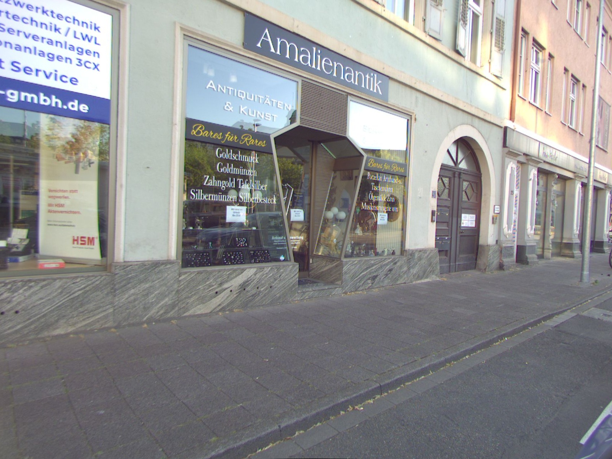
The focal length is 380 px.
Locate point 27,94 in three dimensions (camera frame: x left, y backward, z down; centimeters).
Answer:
(261, -363, -122)

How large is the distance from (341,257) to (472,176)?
519cm

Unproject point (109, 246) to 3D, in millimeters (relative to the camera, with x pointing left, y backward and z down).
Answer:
(2132, -4193, 173)

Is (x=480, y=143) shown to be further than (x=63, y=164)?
Yes

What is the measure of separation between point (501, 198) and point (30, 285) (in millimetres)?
10447

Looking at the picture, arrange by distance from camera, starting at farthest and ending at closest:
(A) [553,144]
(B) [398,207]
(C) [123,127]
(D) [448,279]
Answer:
(A) [553,144] → (D) [448,279] → (B) [398,207] → (C) [123,127]

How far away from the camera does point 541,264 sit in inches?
436

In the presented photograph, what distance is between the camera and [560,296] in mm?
6926

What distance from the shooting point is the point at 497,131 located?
32.5 ft

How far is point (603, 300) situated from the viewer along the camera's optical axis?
22.7 ft

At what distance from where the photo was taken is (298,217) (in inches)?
272

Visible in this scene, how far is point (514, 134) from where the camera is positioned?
10.4m

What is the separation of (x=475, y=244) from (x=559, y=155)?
19.7ft

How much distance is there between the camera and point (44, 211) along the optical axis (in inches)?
165

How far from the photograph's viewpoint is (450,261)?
9.20 m

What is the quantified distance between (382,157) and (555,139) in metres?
8.17

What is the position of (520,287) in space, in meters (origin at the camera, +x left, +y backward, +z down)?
(-4.43, -7.70, 1.14)

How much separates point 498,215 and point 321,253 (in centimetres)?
567

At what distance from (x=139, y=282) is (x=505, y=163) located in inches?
381

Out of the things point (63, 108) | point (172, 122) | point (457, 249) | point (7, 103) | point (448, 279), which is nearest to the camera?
point (7, 103)

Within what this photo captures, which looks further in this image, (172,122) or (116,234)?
(172,122)

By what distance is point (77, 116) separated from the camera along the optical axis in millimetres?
3910
